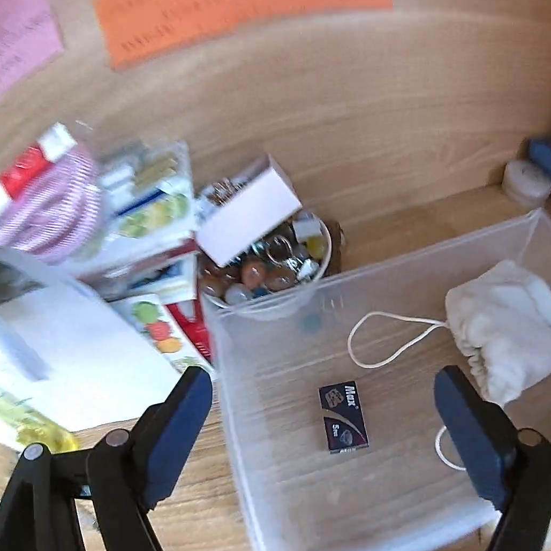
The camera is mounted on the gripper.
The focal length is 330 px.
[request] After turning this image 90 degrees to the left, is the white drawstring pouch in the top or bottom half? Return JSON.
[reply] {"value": "top"}
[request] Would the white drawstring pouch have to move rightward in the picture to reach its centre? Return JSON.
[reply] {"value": "no"}
